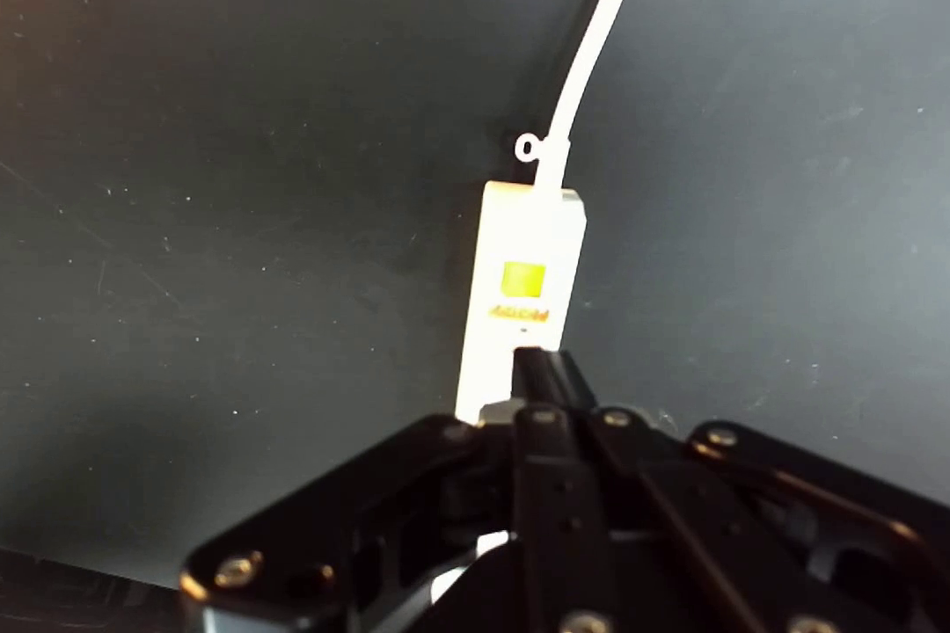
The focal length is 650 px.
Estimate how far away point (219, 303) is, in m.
0.396
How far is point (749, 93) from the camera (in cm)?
31.0
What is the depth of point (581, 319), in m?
0.380
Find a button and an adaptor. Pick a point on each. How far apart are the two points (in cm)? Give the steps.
Button: at (524, 280), depth ≈ 33.3 cm
Adaptor: at (491, 352), depth ≈ 35.6 cm
Offset across the image ≈ 4.1 cm
Depth offset = 35.6 - 33.3 = 2.3 cm
Straight-line distance = √(offset across the image² + depth offset²) = √(4.1² + 2.3²) = 4.7 cm
